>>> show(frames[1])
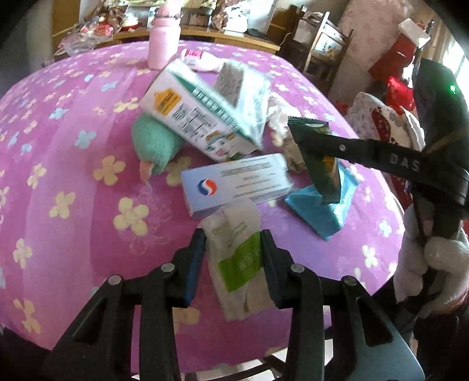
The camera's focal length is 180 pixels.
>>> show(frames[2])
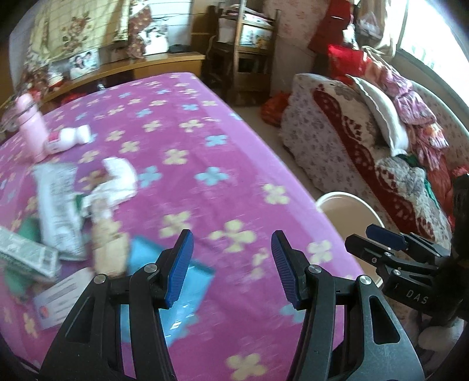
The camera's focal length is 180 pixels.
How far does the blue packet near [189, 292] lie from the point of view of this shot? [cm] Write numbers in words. Fifteen centimetres
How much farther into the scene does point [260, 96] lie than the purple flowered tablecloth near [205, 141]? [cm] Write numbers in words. One hundred five centimetres
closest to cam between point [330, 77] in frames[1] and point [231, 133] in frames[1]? Point [231, 133] in frames[1]
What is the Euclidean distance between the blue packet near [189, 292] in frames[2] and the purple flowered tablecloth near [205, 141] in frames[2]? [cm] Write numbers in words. Twenty-five centimetres
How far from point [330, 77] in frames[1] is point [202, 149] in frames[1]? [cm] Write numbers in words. One hundred seventy centimetres
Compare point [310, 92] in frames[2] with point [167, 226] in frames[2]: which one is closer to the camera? Point [167, 226] in frames[2]
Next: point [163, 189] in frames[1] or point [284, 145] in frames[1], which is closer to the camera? Point [163, 189] in frames[1]
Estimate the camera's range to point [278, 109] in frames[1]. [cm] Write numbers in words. Twenty-six centimetres
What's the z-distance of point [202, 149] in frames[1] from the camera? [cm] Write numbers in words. Eighteen centimetres
